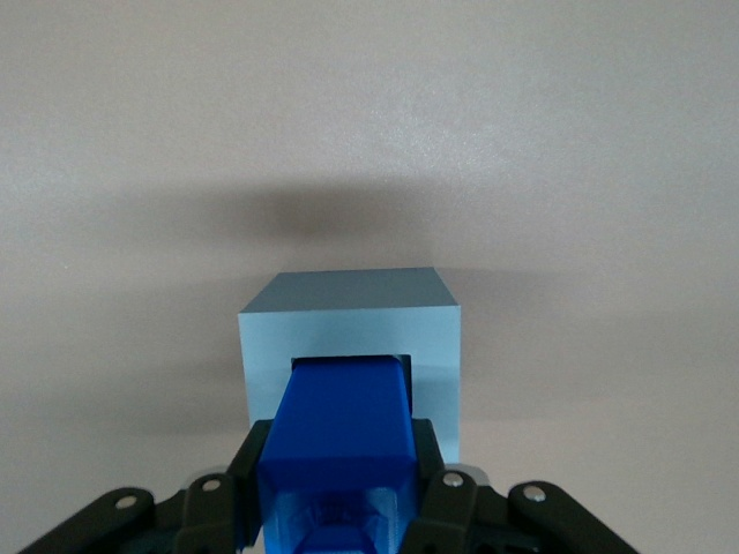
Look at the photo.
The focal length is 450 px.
Tell me if the spot at (231, 85) is farther away than the spot at (413, 301).
=> yes
From the camera, how far is the spot at (154, 321)?
=> approx. 10.3 inches
Depth reading at the spot at (439, 21)?
=> approx. 9.0 inches
What is the depth value of the spot at (464, 372)?
=> approx. 10.7 inches
Give me the range from the camera to the spot at (90, 349).
=> approx. 10.5 inches
